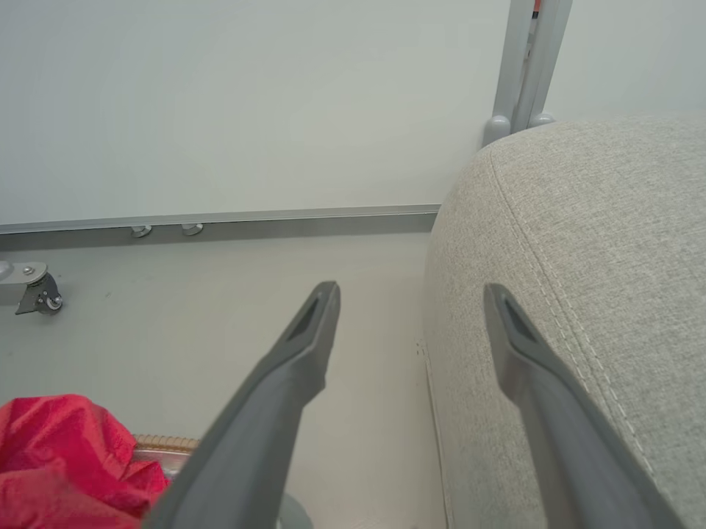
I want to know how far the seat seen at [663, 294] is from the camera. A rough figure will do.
Somewhere near 6 in.
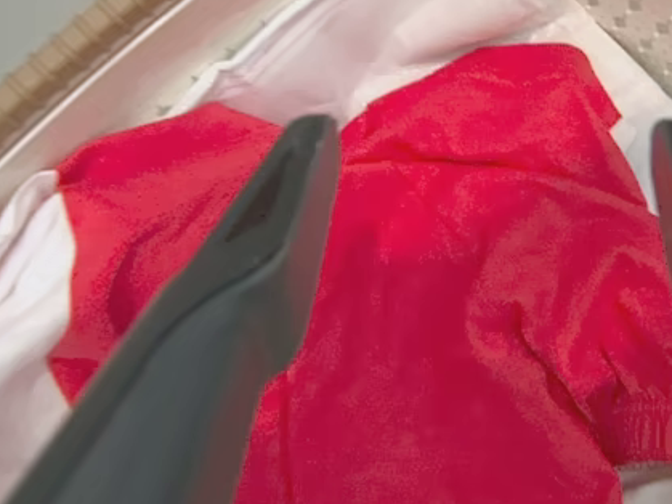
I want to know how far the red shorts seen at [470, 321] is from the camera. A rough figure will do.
Somewhere near 9 in.
